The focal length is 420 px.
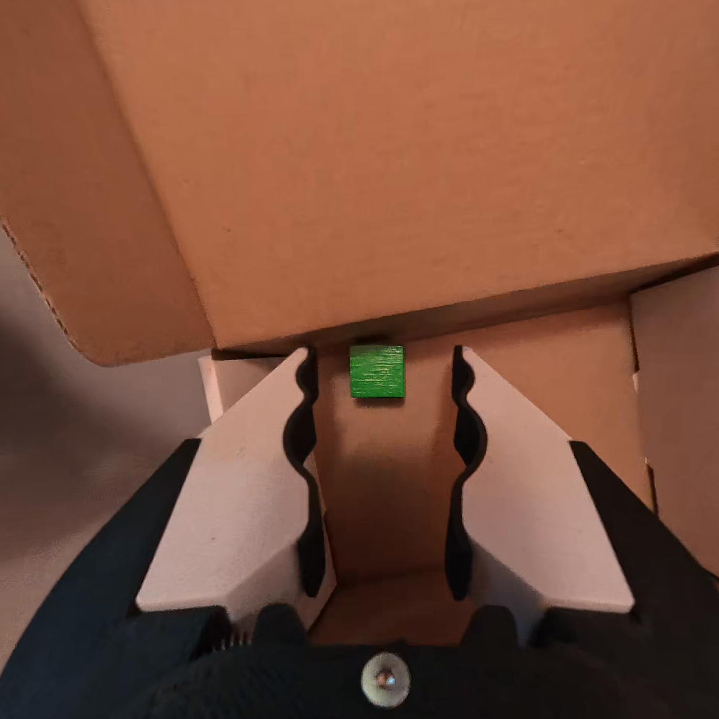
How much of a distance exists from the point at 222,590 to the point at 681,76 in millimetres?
144

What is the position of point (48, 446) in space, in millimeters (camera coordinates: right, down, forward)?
(-141, 40, 199)

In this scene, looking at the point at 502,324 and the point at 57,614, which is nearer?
the point at 57,614

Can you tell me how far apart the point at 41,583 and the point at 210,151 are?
0.699 ft

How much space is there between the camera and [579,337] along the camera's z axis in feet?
0.545

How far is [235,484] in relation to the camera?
81mm

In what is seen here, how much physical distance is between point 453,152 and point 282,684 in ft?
0.374

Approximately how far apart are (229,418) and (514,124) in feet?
0.327

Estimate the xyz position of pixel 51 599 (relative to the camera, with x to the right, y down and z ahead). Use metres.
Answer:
(-0.045, 0.035, 0.062)

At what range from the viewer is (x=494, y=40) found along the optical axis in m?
0.100

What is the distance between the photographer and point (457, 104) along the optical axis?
4.14 inches

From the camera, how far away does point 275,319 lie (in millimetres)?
125

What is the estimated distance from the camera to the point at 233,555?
67mm

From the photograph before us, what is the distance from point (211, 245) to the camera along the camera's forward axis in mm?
118

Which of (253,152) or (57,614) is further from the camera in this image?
(253,152)

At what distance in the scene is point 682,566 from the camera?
0.201 feet

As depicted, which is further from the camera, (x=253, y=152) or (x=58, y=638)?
(x=253, y=152)

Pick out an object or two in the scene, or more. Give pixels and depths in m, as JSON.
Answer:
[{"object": "single green cube", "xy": [376, 371], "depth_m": 0.154}]
